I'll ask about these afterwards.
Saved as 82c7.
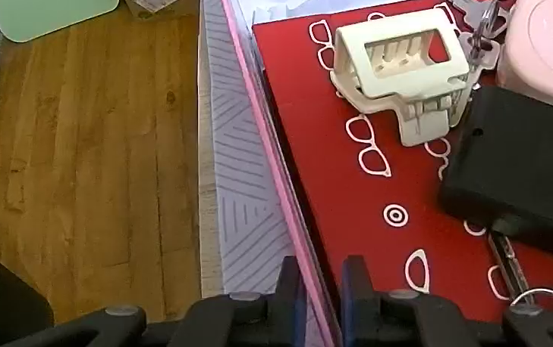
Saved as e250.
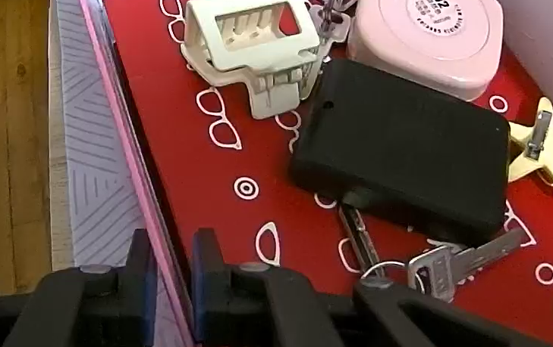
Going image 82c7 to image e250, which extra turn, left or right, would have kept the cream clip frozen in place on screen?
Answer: left
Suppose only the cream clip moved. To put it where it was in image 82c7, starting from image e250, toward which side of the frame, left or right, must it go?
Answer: right
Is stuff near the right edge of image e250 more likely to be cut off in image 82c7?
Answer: yes
